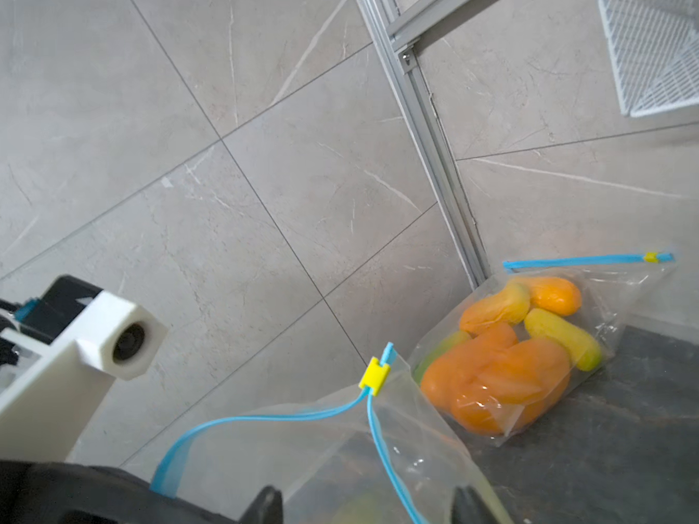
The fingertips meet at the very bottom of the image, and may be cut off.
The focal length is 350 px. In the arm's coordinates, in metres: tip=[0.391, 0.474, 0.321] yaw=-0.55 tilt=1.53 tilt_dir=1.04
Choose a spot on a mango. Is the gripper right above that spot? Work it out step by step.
Mango: at (544, 324)
Spot straight below the gripper: below the picture
Error right in the picture ≈ 0.129 m
Error up in the picture ≈ 0.338 m
Picture right, in the arm's axes = (cos(yaw), sin(yaw)) = (cos(-0.55), sin(-0.55)) = (0.853, -0.523)
Picture up, in the arm's axes = (-sin(yaw), cos(yaw)) = (0.523, 0.853)
Move = error right × picture right + error up × picture up = 0.129 × (0.853, -0.523) + 0.338 × (0.523, 0.853) = (0.287, 0.221) m
Goal = tip + move = (0.391, 0.474) + (0.287, 0.221) = (0.678, 0.695) m
Distance to move = √(0.287² + 0.221²) = 0.362 m
Lined up (within 0.02 m)? 0.362 ≥ 0.02, so no
